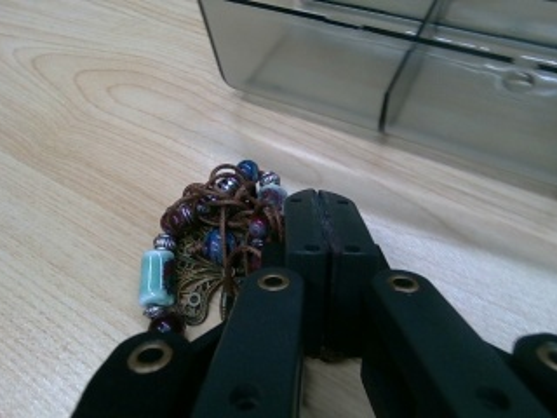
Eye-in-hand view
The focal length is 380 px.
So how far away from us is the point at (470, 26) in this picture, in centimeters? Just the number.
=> 15.6
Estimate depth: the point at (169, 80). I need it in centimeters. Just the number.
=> 16.2
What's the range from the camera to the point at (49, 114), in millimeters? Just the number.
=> 159
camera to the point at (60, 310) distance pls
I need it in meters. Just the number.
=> 0.113
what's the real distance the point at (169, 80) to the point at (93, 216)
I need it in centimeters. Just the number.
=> 6.8
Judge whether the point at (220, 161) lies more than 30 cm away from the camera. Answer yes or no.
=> No.
